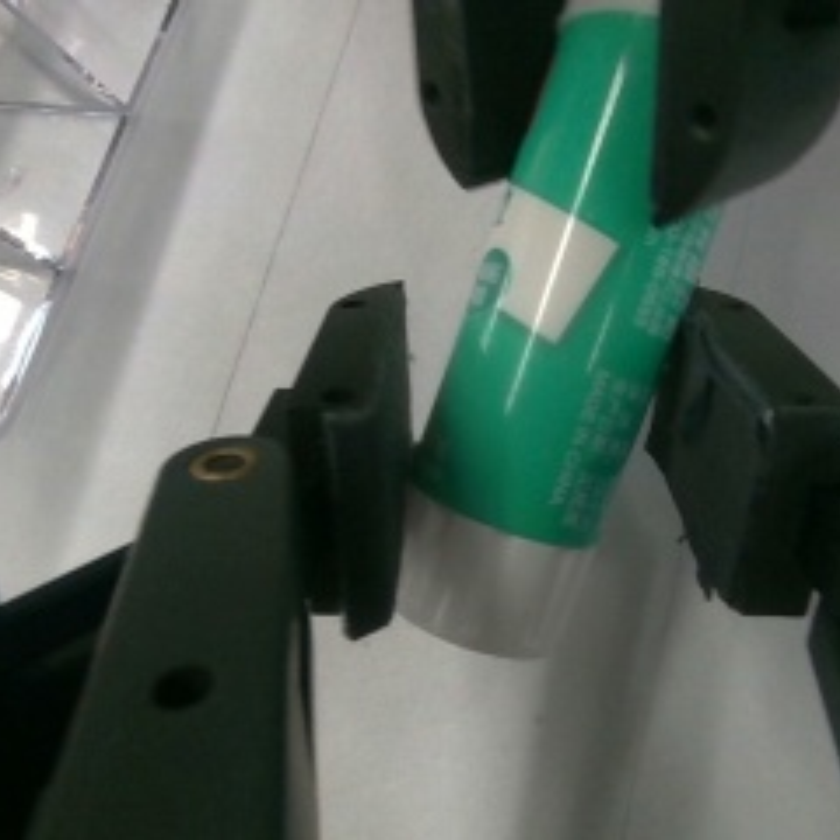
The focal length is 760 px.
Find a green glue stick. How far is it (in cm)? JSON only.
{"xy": [589, 274], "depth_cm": 8.0}
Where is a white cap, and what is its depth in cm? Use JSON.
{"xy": [491, 586], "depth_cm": 8.6}
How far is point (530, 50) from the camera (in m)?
0.09
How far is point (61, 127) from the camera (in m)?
0.19
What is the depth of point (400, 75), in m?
0.16
